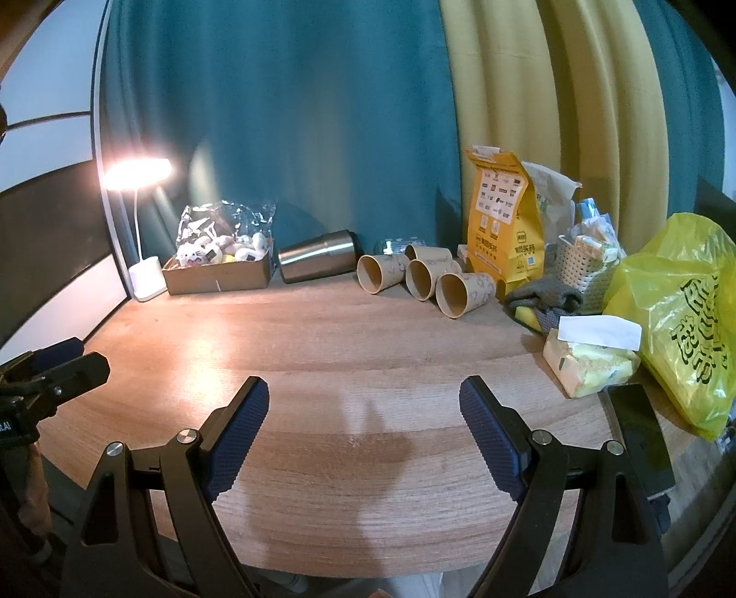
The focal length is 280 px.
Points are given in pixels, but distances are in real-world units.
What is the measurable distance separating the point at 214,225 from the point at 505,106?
26.62 inches

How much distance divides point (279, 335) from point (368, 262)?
8.41 inches

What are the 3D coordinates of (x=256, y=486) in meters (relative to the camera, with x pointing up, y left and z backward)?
(-0.171, 0.101, -0.206)

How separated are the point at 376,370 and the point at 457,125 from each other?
52.7 cm

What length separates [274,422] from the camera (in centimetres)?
27.5

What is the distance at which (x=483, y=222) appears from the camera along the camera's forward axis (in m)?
0.469

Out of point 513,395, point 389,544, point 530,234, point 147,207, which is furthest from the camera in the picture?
point 147,207

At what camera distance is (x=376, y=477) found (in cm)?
21.8

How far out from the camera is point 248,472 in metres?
0.218

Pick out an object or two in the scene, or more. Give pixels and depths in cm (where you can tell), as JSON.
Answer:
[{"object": "black phone", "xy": [639, 436]}, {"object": "yellow plastic bag", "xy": [680, 317]}, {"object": "orange bag", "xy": [503, 226], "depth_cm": 40.9}, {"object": "steel tumbler", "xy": [318, 262], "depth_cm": 55.2}, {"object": "basket", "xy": [579, 272], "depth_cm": 35.7}, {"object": "tissue pack", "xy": [593, 359], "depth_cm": 24.5}]

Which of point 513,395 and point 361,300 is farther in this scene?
point 361,300

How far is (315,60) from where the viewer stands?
410mm

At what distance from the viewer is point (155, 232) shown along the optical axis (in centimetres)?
54.1

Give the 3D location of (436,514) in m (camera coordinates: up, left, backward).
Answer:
(-0.177, -0.058, -0.180)

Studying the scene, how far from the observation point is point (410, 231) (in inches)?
24.48

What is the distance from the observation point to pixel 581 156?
17.89 inches

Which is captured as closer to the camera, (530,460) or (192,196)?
(530,460)

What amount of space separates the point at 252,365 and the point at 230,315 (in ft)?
0.509
